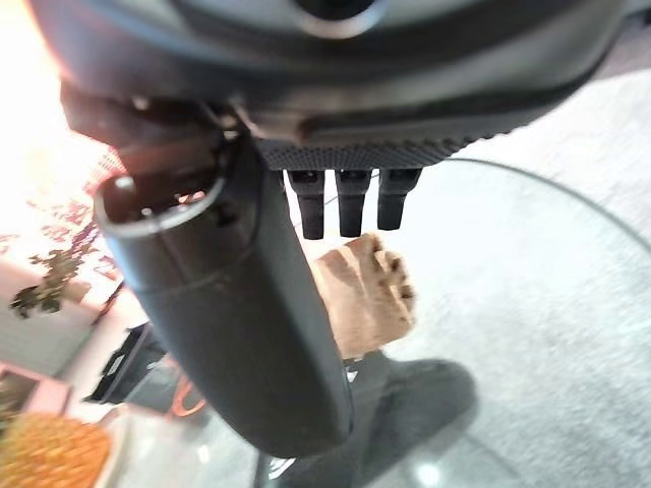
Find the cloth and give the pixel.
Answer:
(366, 290)

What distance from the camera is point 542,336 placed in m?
0.457

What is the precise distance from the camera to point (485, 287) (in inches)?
22.36

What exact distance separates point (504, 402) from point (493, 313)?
0.465ft

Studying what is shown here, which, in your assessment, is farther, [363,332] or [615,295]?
[615,295]

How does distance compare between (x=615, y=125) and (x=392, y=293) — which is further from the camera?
(x=615, y=125)

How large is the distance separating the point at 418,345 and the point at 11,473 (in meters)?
0.607

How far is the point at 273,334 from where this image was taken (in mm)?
69

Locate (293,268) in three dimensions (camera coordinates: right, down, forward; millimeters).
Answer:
(-7, 4, 70)

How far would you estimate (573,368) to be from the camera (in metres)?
0.411

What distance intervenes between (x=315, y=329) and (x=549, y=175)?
0.726 metres

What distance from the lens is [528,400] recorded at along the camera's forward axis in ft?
1.404

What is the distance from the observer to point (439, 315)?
0.601 meters

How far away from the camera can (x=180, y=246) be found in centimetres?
5.3

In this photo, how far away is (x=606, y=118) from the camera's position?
1.958 ft

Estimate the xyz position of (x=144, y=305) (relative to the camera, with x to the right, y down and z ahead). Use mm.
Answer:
(-36, 11, 63)

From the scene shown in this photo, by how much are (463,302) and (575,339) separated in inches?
7.00

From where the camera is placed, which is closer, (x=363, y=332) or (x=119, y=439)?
(x=363, y=332)
